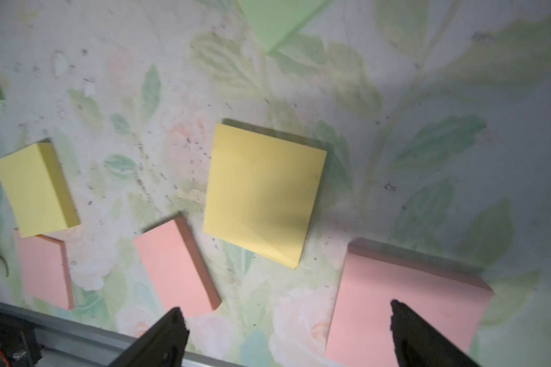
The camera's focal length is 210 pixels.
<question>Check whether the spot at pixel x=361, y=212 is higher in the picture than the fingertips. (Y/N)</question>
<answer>Y</answer>
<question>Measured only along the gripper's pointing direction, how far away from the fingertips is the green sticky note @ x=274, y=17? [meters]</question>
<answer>Approximately 0.097 m</answer>
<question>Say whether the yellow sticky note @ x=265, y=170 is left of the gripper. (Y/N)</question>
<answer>Y</answer>
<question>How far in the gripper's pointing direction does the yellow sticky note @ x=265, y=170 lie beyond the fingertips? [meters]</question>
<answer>Approximately 0.070 m</answer>
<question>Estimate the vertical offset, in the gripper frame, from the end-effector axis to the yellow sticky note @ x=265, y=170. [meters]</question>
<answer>Up 0.038 m</answer>
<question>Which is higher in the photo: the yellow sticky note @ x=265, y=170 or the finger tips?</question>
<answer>The yellow sticky note @ x=265, y=170</answer>
